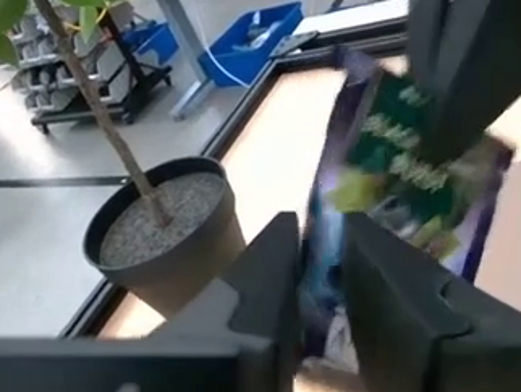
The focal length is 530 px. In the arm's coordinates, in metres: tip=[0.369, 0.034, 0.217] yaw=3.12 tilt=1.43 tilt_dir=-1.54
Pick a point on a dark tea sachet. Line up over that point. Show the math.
Dark tea sachet: pixel (429, 201)
Going straight down, the gripper lands at: (322, 238)
Gap right in the image ~ 0.025 m
Gap up in the image ~ 0.016 m
Image right, in the arm's axes = (cos(yaw), sin(yaw)) = (cos(3.12), sin(3.12)) = (-1.000, 0.022)
Image up, in the arm's axes = (-sin(yaw), cos(yaw)) = (-0.022, -1.000)
Move = gap right * image right + gap up * image up = 0.025 * (-1.000, 0.022) + 0.016 * (-0.022, -1.000) = (-0.025, -0.015) m
Target = tip + move = (0.369, 0.034) + (-0.025, -0.015) = (0.344, 0.019) m
Distance to move = sqrt((-0.025)**2 + (-0.015)**2) = 0.029 m
Lined up already (within 0.02 m)? 0.029 >= 0.02, so no
